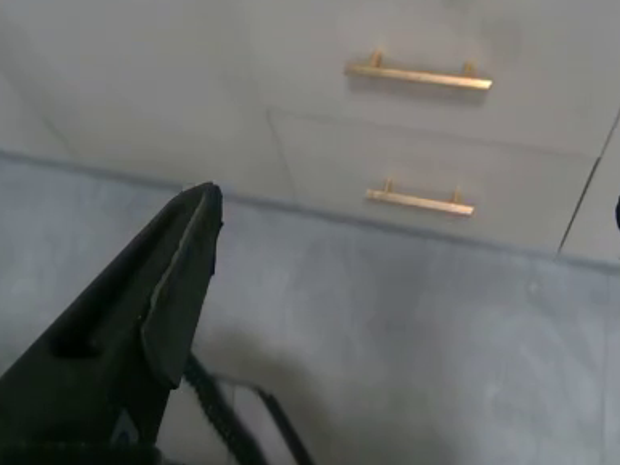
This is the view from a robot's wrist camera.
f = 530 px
(1) How far off is the spot at pixel (298, 129) from the spot at pixel (337, 181), in cm?
Solution: ~11.3 cm
(2) Estimate the true distance between the drawers located at (434, 23) and the spot at pixel (149, 204). Use cm.
Solution: ~70.3 cm
(3) nearer the camera? the drawers located at (434, 23) or the spot at pixel (337, 181)
Solution: The drawers located at (434, 23)
(4) Distance of the spot at pixel (260, 220) from the lens, in cm?
Solution: ~96.0 cm
